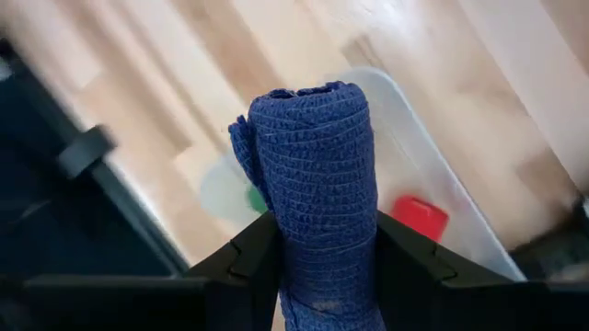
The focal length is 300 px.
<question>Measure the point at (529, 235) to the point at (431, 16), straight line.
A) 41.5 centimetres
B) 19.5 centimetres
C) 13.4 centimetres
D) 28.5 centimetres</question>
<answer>B</answer>
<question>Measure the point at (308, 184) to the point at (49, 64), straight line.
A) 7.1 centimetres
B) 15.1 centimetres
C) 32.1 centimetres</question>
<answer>C</answer>
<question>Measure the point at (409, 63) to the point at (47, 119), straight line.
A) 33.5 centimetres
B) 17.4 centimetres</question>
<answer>A</answer>
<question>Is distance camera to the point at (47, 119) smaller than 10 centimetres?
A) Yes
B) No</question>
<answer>B</answer>
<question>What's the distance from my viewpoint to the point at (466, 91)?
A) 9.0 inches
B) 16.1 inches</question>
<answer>A</answer>
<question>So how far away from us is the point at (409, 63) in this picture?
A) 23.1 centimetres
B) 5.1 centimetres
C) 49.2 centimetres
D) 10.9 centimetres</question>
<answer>A</answer>
